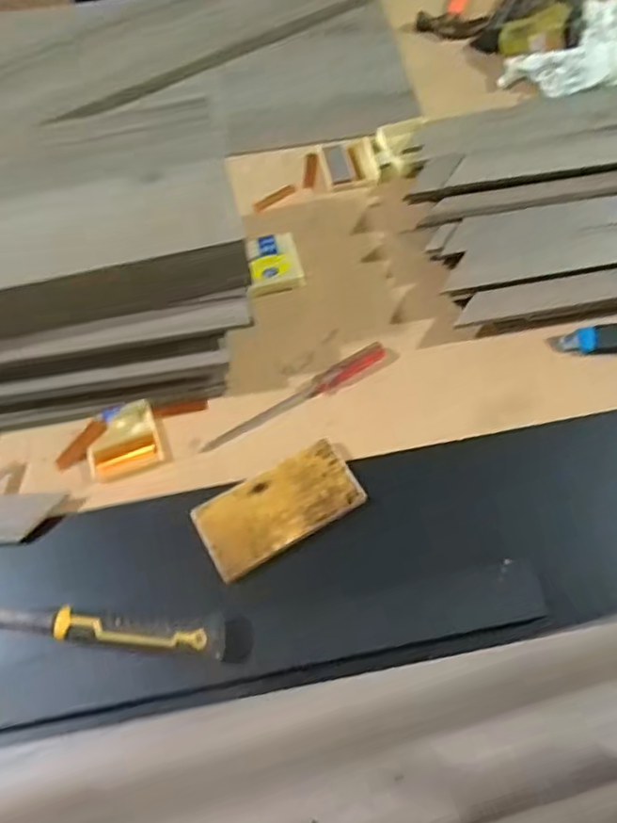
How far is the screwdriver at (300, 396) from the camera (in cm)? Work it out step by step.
Edges: (202, 452), (386, 348)
Physical span parallel to the image plane ≈ 22.4 cm
Span in the image = sqrt((386 - 202)^2 + (452 - 348)^2) = 211 px
Focal length ≈ 610 px
Distance = focal length * physical span / span in the image = 610 * 22.4 / 211 = 64.8 cm
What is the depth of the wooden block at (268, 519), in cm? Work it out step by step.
Edges: (205, 549), (349, 467)
Physical span parallel to the image plane ≈ 16.0 cm
Span in the image = sqrt((349 - 205)^2 + (549 - 467)^2) = 166 px
Distance = focal length * physical span / span in the image = 610 * 16.0 / 166 = 58.8 cm
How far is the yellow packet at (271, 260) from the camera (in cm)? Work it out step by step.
Edges: (268, 235), (279, 291)
Physical span parallel to the image plane ≈ 6.7 cm
Span in the image = sqrt((279 - 268)^2 + (291 - 235)^2) = 57 px
Distance = focal length * physical span / span in the image = 610 * 6.7 / 57 = 71.7 cm
